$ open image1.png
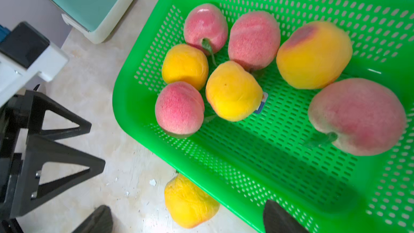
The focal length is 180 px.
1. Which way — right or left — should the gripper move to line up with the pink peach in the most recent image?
Right
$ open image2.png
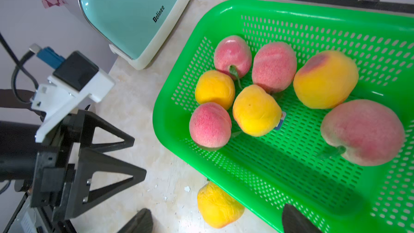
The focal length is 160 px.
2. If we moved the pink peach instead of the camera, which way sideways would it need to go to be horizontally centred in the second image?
Left
